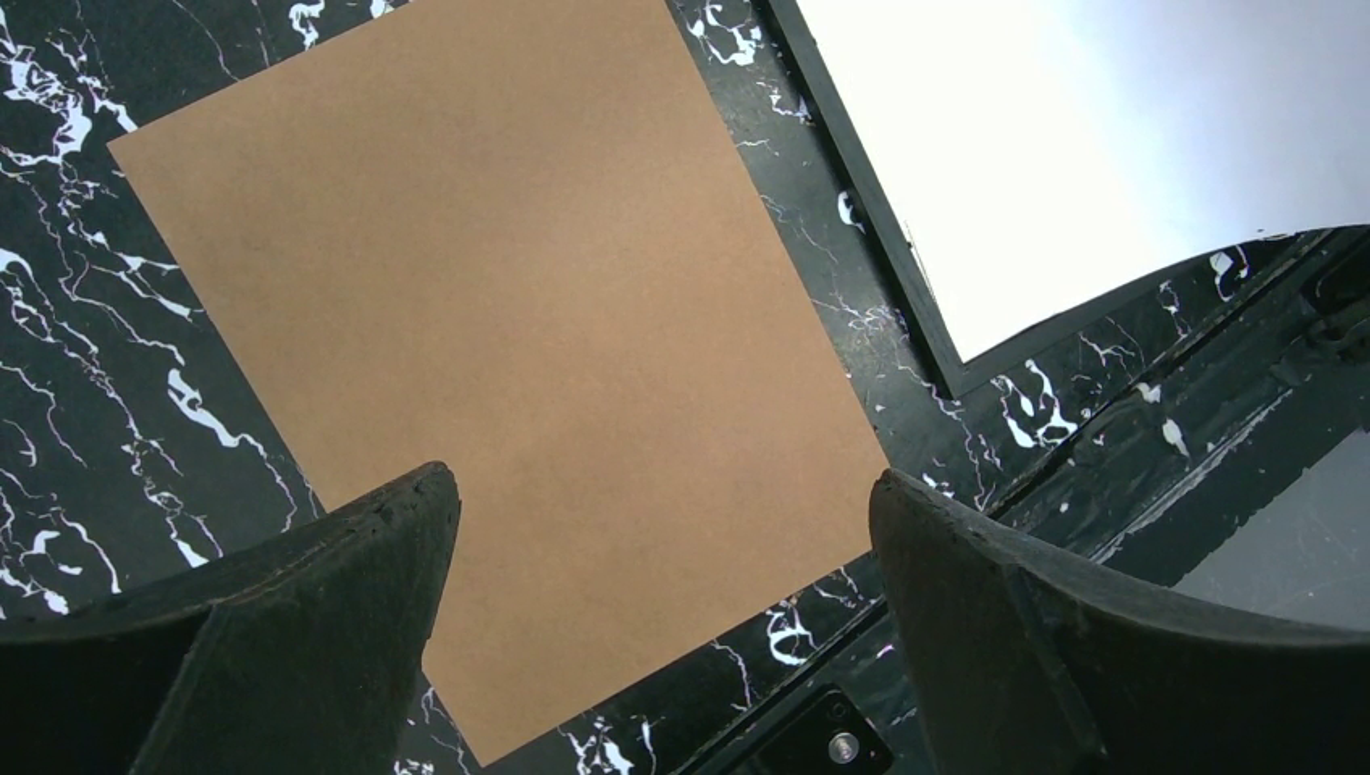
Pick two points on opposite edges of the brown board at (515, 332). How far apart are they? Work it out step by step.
Actual size ≈ 30.1 cm
Opposite edges: (296, 455), (757, 197)
Size in pixels = √((757 - 296)² + (455 - 197)²) = 528 px
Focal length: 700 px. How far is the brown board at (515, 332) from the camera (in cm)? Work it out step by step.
Distance from the camera = focal length · actual size / size in pixels = 700 · 30.1 / 528 = 39.9 cm
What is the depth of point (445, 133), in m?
0.39
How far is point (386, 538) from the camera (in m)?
0.11
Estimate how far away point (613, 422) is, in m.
0.41
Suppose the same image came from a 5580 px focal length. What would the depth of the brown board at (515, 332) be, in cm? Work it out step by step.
Distance from the camera = focal length · actual size / size in pixels = 5580 · 30.1 / 528 = 318.1 cm
